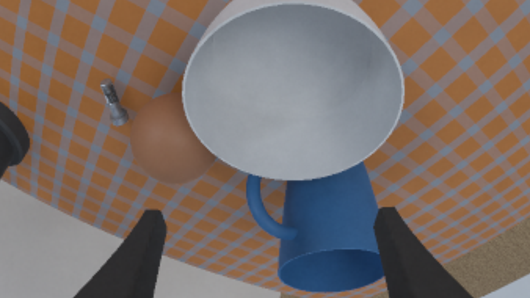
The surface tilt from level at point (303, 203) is 86°.
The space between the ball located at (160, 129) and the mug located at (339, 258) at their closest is 26 mm.
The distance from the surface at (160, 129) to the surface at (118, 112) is 72 mm.
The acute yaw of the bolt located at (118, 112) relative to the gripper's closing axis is 88°.
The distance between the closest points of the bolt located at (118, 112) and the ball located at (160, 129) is 22 mm.
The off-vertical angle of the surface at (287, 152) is 4°.
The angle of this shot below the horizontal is 44°.
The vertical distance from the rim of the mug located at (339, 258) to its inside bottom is 98 mm.
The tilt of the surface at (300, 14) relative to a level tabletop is 0°.
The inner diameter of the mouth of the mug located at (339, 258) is 82 mm.
